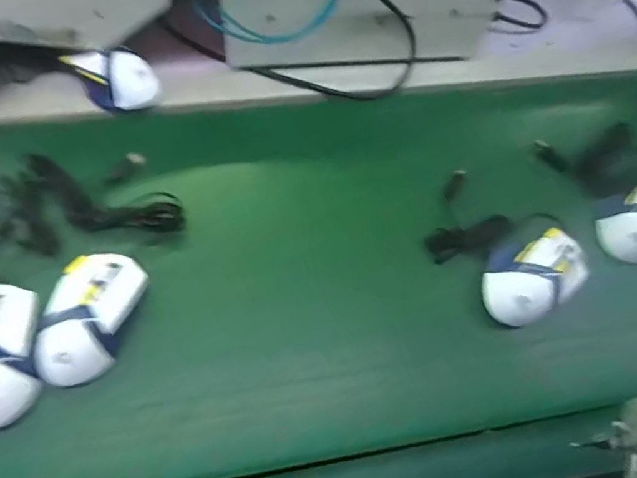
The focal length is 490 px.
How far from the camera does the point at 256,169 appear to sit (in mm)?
556

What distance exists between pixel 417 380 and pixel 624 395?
0.797ft

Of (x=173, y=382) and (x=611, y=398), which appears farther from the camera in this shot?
(x=611, y=398)

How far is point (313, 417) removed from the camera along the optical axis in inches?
19.34

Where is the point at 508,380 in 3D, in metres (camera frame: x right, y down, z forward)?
(0.204, 0.152, 0.522)

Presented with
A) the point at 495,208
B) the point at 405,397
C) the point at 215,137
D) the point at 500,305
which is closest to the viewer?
the point at 500,305

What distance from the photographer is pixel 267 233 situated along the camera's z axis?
562 mm

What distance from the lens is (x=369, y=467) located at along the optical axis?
437 mm

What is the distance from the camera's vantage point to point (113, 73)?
1.808 ft

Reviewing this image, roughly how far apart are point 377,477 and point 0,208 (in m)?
0.46

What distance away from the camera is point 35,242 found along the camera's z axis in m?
0.48

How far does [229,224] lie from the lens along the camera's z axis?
1.808ft

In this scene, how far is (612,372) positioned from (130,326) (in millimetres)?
538

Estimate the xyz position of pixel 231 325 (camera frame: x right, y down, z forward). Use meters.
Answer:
(-0.096, 0.096, 0.541)

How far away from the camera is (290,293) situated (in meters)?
0.56

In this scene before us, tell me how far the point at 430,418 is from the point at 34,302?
0.41m

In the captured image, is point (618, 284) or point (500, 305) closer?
point (500, 305)

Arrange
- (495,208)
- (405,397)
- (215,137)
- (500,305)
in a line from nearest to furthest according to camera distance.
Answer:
(500,305)
(405,397)
(495,208)
(215,137)

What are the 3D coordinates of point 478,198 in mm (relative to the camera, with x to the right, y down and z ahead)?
(195, -49, 591)

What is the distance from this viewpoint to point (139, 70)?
0.56m

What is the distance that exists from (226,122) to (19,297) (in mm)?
376

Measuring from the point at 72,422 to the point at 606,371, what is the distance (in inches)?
22.41

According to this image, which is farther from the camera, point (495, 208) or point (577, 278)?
point (495, 208)
